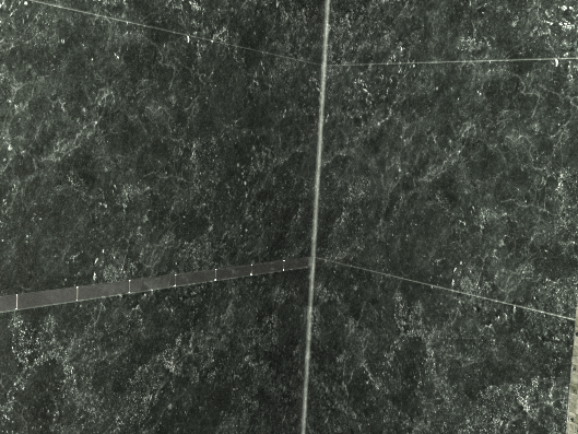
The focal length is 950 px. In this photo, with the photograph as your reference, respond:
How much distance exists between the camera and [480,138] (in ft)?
7.23

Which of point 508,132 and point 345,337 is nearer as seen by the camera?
point 508,132

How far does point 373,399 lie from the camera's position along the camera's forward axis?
257 centimetres

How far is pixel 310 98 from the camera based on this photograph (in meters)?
2.75

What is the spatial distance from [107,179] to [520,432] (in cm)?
104

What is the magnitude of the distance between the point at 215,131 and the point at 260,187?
9.4 inches

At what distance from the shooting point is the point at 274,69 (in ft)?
8.50

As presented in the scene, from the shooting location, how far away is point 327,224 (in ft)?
9.08

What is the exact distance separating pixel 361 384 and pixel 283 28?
97 centimetres

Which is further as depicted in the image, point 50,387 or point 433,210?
point 433,210

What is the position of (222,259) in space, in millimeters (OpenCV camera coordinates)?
(-159, 107, 2475)

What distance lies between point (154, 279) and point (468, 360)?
2.43 ft

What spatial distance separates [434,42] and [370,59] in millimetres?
270

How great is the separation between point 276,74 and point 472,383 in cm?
97

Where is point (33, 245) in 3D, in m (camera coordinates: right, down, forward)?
(-0.47, 0.06, 1.98)

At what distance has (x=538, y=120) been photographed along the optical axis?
2039 mm

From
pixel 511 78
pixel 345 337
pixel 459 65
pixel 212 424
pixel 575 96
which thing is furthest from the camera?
pixel 345 337

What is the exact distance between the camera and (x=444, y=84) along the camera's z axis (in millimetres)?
2321

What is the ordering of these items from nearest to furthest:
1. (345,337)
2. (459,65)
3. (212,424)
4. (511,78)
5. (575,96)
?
(575,96), (511,78), (459,65), (212,424), (345,337)

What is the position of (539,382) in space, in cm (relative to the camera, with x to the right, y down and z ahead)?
(54, 36, 203)

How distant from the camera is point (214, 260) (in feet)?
8.04

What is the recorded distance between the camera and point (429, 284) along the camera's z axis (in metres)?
2.36

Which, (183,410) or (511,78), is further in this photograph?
(183,410)
